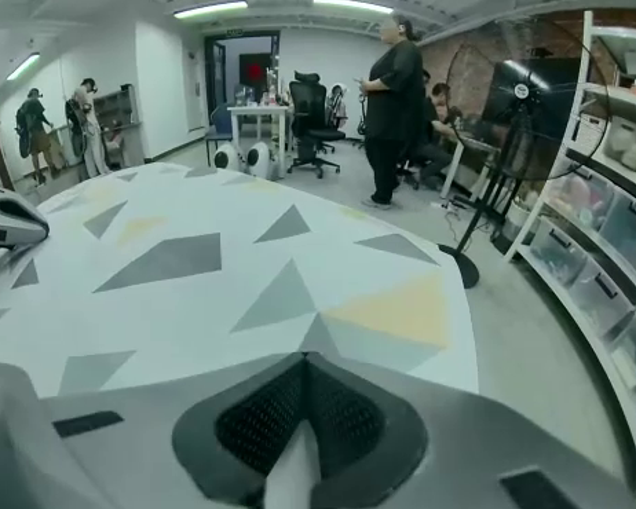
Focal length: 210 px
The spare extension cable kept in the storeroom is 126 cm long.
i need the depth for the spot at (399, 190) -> About 2.29 m.
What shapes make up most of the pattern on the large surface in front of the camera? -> Mostly triangles
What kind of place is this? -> It is an indoor office or workshop with desks, chairs and storage shelves.
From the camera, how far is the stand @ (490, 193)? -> About 0.94 m.
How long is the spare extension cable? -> The spare extension cable is 126 cm long.
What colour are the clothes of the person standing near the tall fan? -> The person is wearing black clothes.
